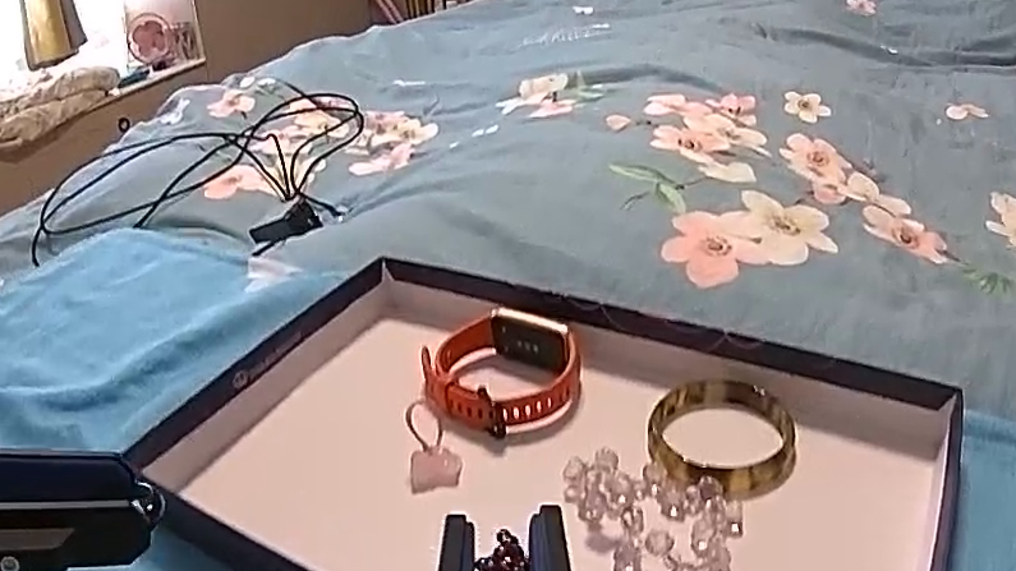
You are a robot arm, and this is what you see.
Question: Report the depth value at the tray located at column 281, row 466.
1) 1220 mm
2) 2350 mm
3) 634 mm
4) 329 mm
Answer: 4

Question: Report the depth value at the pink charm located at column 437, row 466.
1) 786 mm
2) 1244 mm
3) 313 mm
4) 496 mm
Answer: 3

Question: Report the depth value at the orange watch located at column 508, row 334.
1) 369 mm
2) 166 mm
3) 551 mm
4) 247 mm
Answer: 1

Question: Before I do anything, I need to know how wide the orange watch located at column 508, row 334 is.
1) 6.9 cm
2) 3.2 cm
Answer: 1

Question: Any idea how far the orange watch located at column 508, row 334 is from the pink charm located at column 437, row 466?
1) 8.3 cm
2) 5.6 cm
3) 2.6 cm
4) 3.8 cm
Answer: 1

